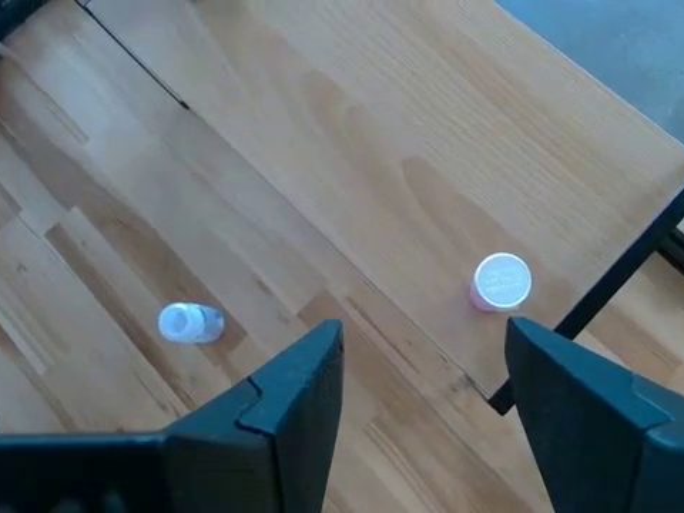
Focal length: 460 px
Any idea how far the surface at 606,183 is from the pink bottle at pixel 500,284 in centimetres? Return JSON.
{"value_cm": 12.1}

Any idea how far the surface at 52,54 is from the surface at 443,240 in centimetres? Return JSON.
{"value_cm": 51.2}

Any idea how far the surface at 52,251 is from the surface at 175,244 in centimetres? Return JSON.
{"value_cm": 13.3}

Any idea how far the surface at 225,198 is from the surface at 181,345 in centimetres? Return JSON.
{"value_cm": 14.8}

please estimate depth for the pink bottle at pixel 500,284
Use centimetres. Return JSON.
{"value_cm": 21.3}

